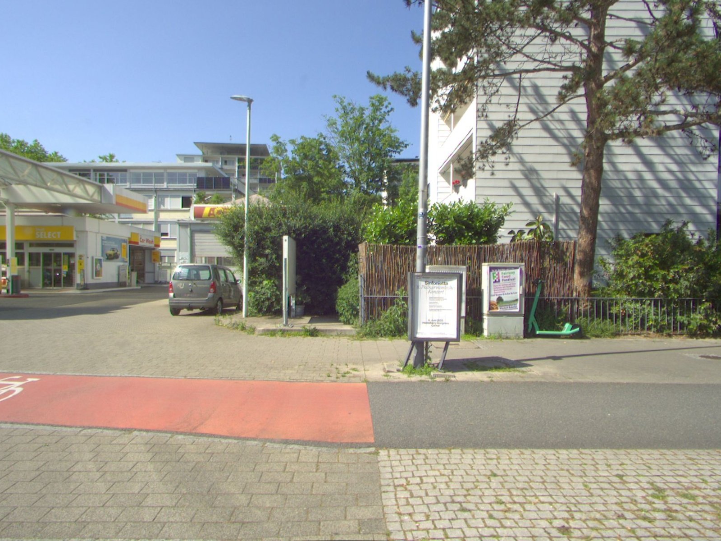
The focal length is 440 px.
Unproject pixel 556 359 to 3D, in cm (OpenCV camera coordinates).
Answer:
(308, 135, 707)

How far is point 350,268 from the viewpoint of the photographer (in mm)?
11305

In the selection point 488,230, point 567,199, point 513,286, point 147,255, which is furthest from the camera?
point 147,255

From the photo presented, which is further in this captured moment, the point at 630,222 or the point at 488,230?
the point at 630,222

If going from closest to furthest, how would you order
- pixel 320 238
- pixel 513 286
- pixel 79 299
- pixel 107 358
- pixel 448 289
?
pixel 448 289 → pixel 107 358 → pixel 513 286 → pixel 320 238 → pixel 79 299

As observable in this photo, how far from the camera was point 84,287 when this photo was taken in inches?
997

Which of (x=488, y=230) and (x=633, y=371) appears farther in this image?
(x=488, y=230)

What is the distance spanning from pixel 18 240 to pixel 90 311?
16.8 meters

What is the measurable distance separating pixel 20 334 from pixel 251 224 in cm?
539

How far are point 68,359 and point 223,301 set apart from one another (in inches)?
303

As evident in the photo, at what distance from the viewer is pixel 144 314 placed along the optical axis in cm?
1406

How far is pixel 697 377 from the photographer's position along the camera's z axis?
626 cm

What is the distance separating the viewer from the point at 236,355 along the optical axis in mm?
7246

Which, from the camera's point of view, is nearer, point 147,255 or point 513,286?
point 513,286

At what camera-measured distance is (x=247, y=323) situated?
391 inches

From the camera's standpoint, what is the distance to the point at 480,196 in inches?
592

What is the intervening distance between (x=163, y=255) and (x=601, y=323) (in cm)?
4327

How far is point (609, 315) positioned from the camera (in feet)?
32.2

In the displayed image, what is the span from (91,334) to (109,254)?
22959 millimetres

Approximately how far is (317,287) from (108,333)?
16.1ft

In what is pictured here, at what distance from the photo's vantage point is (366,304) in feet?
30.3

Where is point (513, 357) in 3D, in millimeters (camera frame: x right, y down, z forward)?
(2444, 1346, 7179)

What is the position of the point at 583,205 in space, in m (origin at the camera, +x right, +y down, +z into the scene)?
(6.17, -1.74, 12.57)
